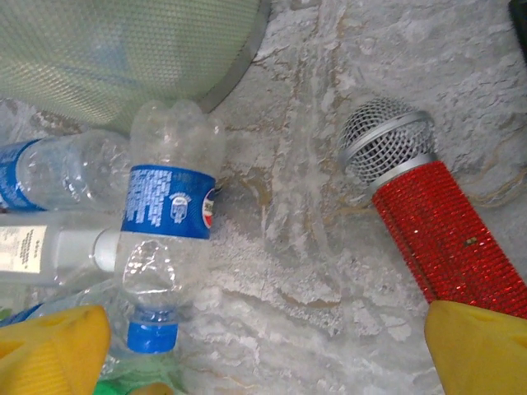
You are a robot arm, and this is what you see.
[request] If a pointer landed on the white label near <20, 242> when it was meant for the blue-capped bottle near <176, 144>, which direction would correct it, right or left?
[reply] Right
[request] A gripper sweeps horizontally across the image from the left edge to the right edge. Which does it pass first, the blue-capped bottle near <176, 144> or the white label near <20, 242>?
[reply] The white label
